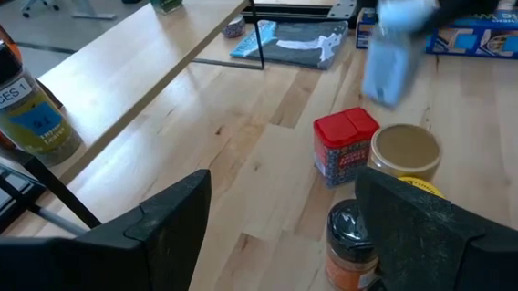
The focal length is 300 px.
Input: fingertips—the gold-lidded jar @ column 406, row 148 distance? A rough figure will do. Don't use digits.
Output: Twenty centimetres
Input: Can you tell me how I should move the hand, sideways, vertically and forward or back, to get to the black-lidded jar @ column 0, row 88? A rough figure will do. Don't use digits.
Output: Left by nineteen centimetres; up by one centimetre; forward by eleven centimetres
